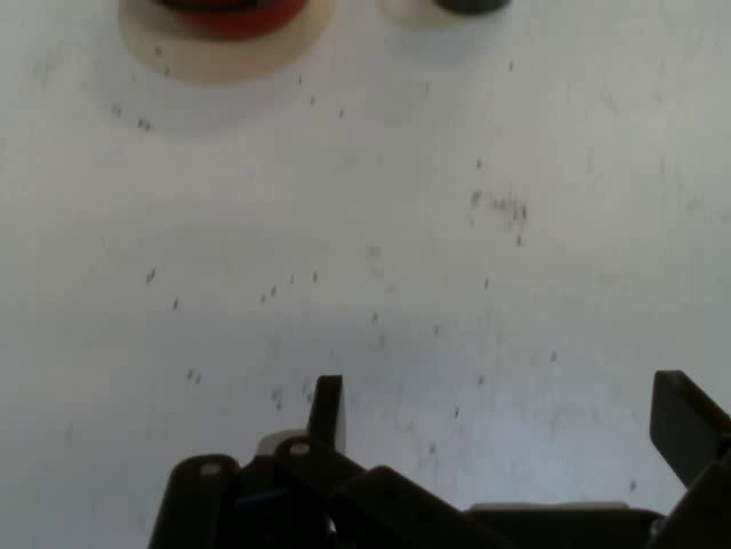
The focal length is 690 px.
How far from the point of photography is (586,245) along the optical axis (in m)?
0.41

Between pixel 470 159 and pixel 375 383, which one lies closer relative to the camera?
pixel 375 383

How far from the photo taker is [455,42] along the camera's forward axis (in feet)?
1.59

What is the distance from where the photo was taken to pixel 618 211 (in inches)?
16.53

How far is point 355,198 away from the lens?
17.19 inches

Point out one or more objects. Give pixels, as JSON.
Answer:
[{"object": "jar", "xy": [471, 7]}, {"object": "bowl", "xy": [229, 16]}]

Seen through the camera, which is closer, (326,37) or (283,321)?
(283,321)

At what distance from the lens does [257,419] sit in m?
0.38

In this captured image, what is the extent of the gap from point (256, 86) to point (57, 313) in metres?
0.20

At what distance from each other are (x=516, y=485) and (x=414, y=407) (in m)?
0.07

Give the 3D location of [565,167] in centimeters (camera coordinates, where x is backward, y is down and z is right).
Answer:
(-43.5, -6.7, 12.5)

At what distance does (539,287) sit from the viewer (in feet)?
1.32

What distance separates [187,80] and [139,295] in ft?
0.54

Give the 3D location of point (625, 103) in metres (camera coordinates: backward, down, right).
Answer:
(-0.452, -0.111, 0.168)

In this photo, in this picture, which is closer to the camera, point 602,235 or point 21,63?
point 602,235

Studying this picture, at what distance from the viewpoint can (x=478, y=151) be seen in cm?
44.5

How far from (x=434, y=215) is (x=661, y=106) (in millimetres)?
166

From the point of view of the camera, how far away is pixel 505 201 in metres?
0.43
